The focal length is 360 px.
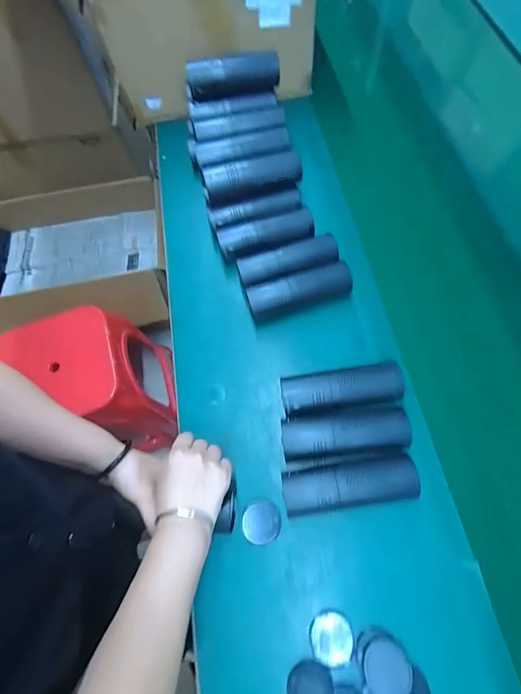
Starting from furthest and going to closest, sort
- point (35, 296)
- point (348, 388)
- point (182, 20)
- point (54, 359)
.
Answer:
1. point (35, 296)
2. point (54, 359)
3. point (182, 20)
4. point (348, 388)

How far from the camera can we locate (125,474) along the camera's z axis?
1.425 feet

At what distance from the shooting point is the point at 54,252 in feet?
4.00

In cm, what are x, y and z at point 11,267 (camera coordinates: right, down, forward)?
(-84.7, -27.5, 124.1)

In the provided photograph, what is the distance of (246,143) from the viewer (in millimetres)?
608

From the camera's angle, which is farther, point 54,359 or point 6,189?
point 6,189

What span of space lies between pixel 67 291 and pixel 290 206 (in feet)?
2.44

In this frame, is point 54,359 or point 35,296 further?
point 35,296

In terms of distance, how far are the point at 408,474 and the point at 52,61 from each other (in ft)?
4.22

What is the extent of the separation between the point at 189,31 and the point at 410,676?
1004 millimetres

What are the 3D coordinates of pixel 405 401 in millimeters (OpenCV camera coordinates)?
(212, 78, 523)

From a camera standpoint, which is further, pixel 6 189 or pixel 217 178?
pixel 6 189

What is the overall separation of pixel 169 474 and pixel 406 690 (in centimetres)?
33.8

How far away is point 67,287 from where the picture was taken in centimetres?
104.6

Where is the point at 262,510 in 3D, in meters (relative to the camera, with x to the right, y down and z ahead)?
(0.004, 0.210, 0.480)

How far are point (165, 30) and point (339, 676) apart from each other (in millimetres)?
991

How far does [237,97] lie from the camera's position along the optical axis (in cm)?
64.5

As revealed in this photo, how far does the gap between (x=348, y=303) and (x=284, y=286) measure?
0.359 ft

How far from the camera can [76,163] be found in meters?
1.22

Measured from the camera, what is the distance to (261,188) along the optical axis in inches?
23.87

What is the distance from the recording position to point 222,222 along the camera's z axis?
2.015ft

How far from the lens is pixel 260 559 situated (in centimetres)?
46.2

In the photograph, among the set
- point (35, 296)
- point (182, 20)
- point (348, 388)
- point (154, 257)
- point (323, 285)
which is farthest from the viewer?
point (154, 257)
